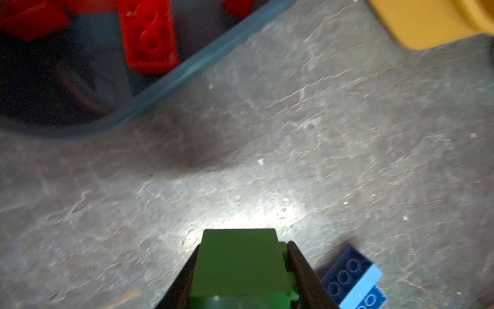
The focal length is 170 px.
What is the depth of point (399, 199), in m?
0.216
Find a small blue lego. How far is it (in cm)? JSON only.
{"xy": [352, 277], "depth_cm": 18.6}
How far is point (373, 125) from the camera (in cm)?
19.6
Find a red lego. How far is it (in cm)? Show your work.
Position in the image: (146, 18)
Endpoints: (123, 39), (174, 31)
Size in pixels = √((174 − 123)² + (39 − 31)²) = 52 px
True size ≈ 3.4 cm
Distance from the camera = focal length × true size ÷ size in pixels = 170 × 3.4 ÷ 52 = 11.1 cm
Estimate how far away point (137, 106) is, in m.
0.085
